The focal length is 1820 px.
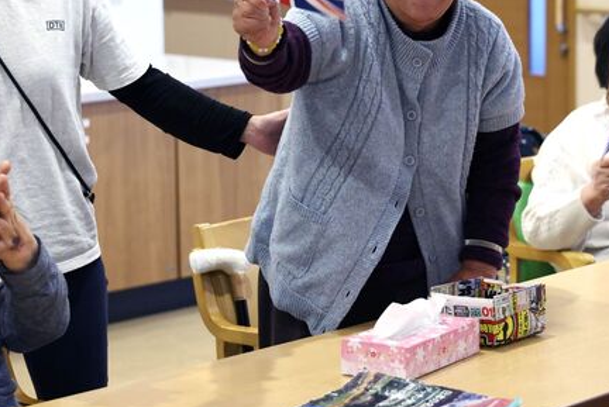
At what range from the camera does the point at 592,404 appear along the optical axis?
266 centimetres

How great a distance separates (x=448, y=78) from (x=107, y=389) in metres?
0.79

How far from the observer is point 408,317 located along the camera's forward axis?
2.85 meters

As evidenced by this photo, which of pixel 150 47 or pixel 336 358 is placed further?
pixel 150 47

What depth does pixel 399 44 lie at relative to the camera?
305cm

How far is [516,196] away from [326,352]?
488mm

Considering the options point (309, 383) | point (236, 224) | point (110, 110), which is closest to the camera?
point (309, 383)

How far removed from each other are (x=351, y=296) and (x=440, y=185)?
0.81 ft

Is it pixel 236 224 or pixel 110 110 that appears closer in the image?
pixel 236 224

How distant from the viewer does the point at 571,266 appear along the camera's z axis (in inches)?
166

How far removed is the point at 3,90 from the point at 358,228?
2.12ft

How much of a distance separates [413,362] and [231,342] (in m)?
1.17

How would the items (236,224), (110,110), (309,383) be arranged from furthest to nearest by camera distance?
(110,110), (236,224), (309,383)

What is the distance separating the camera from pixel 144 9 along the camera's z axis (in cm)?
663

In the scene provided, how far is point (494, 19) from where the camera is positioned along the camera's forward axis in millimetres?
3129

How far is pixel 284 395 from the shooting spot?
2.73m

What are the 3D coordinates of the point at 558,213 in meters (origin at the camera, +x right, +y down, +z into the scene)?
(0.58, 0.02, 4.13)

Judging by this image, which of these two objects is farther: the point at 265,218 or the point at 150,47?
the point at 150,47

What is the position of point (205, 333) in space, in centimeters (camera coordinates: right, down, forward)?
(-32, 42, 599)

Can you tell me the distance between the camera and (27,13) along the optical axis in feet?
10.2

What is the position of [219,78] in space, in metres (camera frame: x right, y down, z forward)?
(-0.29, -0.42, 6.09)

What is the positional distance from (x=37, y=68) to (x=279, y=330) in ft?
2.03

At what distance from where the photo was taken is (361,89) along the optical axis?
119 inches
